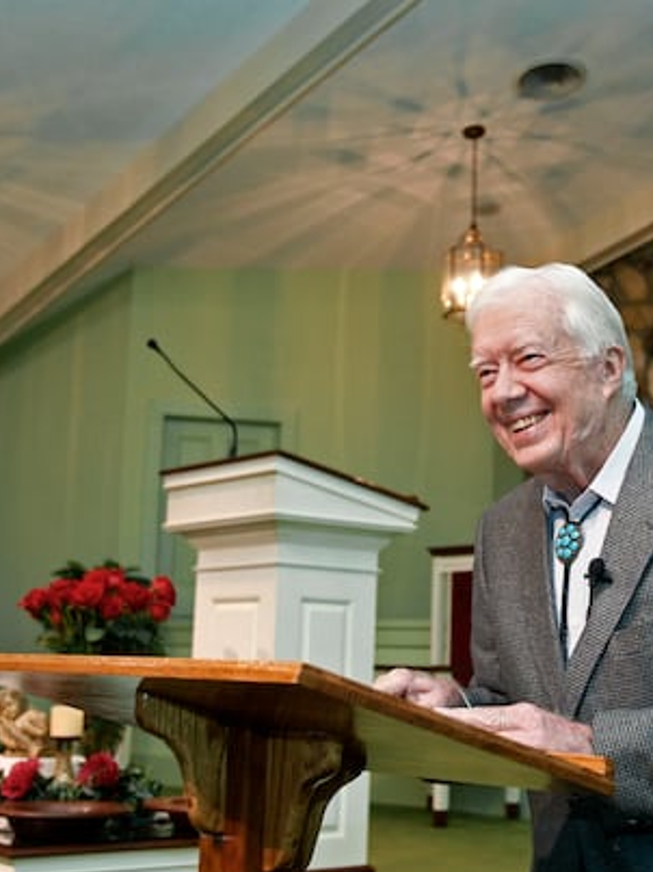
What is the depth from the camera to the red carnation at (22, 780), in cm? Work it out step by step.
Opposite edges: (35, 758), (8, 801)
Actual span across the view ≈ 9.7 cm
Span in the image = √((35 - 8)² + (801 - 758)²) = 51 px
Focal length ≈ 1390 px
Distance from the camera = focal length · actual span / span in the image = 1390 · 9.7 / 51 = 264.4 cm
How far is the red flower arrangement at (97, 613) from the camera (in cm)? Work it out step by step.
Opposite edges: (19, 604), (176, 604)
Actual span across the view ≈ 36.5 cm
Span in the image = 176 - 19 = 157 px
Distance from the camera = focal length · actual span / span in the image = 1390 · 36.5 / 157 = 323.2 cm
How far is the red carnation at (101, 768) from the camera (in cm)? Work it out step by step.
Opposite edges: (77, 773), (121, 773)
Actual span across the view ≈ 8.6 cm
Span in the image = 121 - 77 = 44 px
Distance from the camera = focal length · actual span / span in the image = 1390 · 8.6 / 44 = 271.7 cm
